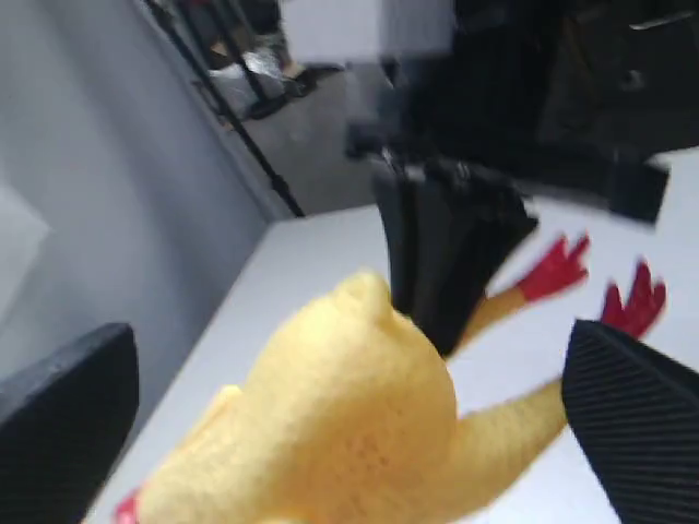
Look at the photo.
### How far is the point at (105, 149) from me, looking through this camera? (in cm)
85.5

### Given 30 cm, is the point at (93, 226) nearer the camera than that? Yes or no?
No

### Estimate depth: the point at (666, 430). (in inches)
3.2

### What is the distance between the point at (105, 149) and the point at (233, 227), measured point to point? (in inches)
10.2

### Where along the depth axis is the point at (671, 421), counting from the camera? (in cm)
7.9

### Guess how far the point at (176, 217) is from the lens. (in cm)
92.6

